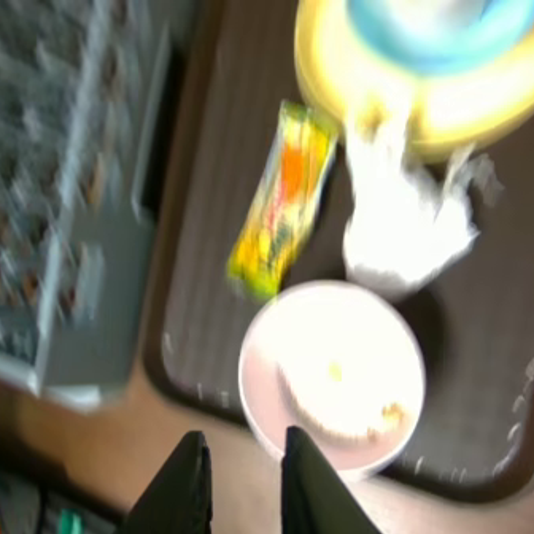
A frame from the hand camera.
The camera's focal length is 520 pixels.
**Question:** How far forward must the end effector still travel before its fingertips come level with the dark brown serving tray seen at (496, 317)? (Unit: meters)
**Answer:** Roughly 0.212 meters ahead of the tips.

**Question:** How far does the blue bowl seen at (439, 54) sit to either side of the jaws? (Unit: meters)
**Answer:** Looks like 0.121 meters right.

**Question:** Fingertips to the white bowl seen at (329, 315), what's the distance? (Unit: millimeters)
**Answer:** Estimated at 266 millimeters.

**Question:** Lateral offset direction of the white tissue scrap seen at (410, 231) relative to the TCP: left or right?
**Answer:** Right.

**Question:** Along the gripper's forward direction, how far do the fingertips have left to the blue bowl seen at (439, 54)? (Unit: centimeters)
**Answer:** Close to 26.7 centimeters.

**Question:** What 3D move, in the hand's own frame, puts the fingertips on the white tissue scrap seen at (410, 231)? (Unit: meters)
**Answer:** Shift 0.107 meters right, 0.032 meters down and 0.234 meters forward.

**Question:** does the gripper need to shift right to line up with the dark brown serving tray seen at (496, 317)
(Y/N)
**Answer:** Y

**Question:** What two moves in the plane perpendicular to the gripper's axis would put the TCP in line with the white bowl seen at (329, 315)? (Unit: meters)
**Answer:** Aligning the claw with the white bowl seen at (329, 315) in the gripper's frame takes 0.063 meters right and 0.095 meters down.

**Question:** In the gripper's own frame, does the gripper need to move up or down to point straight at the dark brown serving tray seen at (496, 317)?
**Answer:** The gripper should go down.

